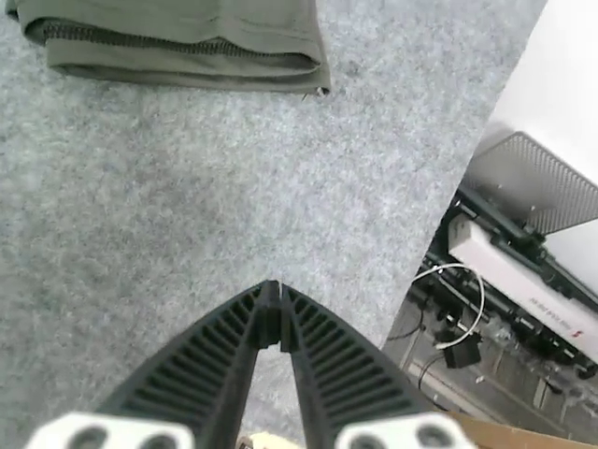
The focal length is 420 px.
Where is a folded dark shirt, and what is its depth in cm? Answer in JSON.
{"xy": [178, 38], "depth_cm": 20.7}
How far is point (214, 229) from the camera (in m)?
0.213
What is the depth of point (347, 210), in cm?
23.6
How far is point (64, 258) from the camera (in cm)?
19.2
